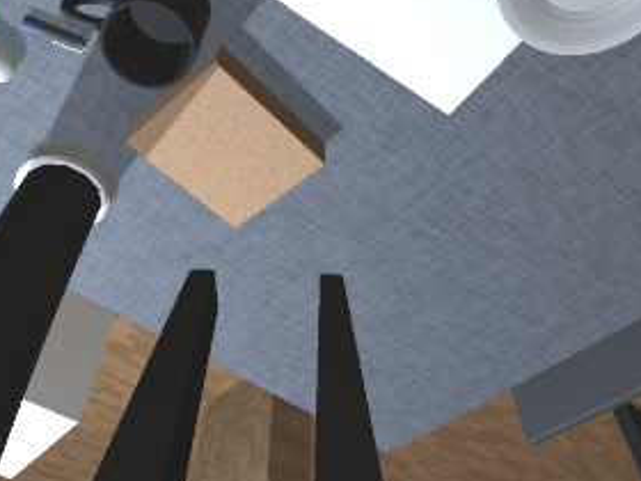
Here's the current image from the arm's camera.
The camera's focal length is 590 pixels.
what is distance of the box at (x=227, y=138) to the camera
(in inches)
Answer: 19.8 in
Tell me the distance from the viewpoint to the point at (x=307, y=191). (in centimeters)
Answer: 58.7 cm
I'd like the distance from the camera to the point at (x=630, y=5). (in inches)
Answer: 17.8 in
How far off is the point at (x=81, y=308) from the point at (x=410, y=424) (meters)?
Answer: 0.994 m
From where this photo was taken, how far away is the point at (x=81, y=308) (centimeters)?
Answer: 152.8 cm
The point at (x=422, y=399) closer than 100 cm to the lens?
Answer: yes
